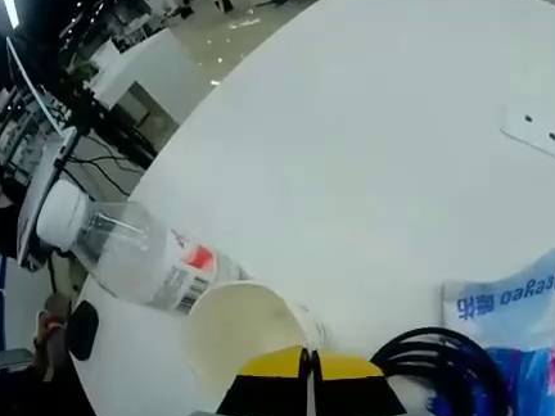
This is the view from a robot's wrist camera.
Q: Give me the depth of the cup seen at (234,334). No need to be exact.
A: Looks like 14 cm.
Q: Check whether the distance from the camera to the spot at (330,130) is below 40 cm. Write 1 for yes and 0 for no.
A: 1
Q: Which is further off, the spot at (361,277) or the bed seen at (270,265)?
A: I don't see any bed in this image.
Q: Point to the bottle, then give the depth in centimetres.
A: (138,261), 14 cm
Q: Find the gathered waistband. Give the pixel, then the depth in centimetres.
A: This photo doesn't show any gathered waistband.
